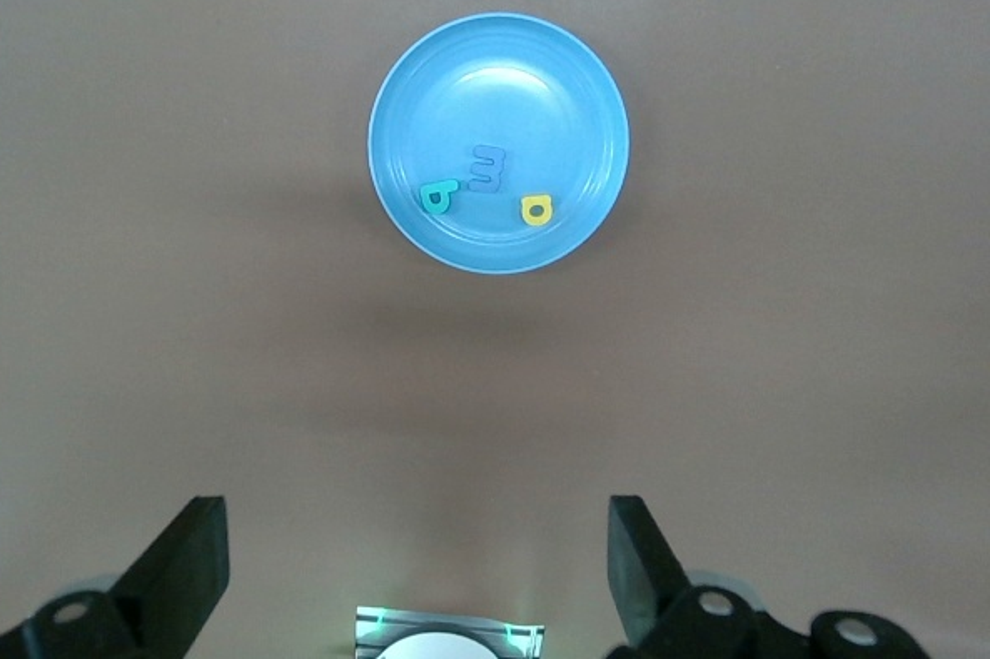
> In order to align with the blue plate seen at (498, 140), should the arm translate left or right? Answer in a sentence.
Relative to my fingers, the blue plate seen at (498, 140) is on my right.
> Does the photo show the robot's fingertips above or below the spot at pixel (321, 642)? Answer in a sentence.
In the photo, the robot's fingertips are above the spot at pixel (321, 642).
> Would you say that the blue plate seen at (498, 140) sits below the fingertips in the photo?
No.
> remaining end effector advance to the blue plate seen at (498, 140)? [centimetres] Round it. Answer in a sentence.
The remaining forward travel before the fingers are even with the blue plate seen at (498, 140) is 36 centimetres.
